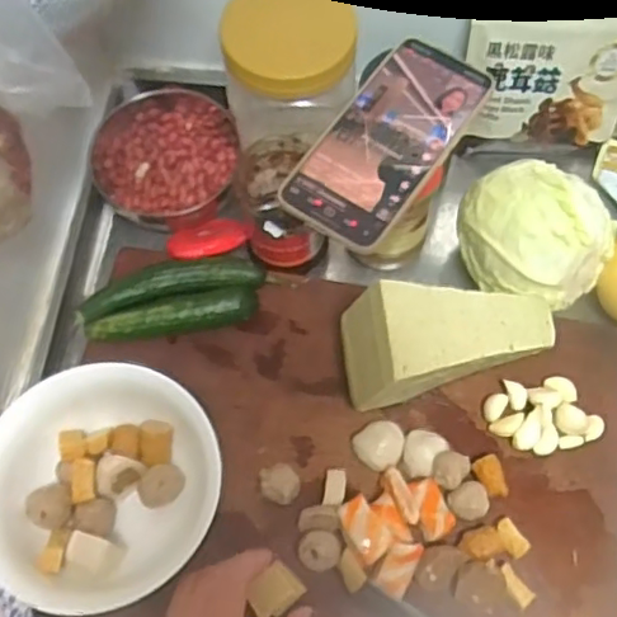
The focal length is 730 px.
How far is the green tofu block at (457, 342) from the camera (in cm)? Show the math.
Edge pixels: (346, 381), (549, 307)
True span across the view ≈ 14.7 cm
Span in pixels = √((549 − 346)² + (381 − 307)²) = 216 px
Distance from the camera = focal length × true span / span in pixels = 730 × 14.7 / 216 = 49.7 cm
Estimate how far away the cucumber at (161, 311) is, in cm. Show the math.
Edge pixels: (85, 331), (258, 301)
True span across the view ≈ 13.0 cm
Span in pixels = √((258 − 85)² + (331 − 301)²) = 176 px
Distance from the camera = focal length × true span / span in pixels = 730 × 13.0 / 176 = 53.9 cm
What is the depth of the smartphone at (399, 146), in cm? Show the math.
Edge pixels: (456, 57), (317, 229)
True span across the view ≈ 14.7 cm
Span in pixels = √((456 − 317)² + (229 − 57)²) = 221 px
Distance from the camera = focal length × true span / span in pixels = 730 × 14.7 / 221 = 48.6 cm
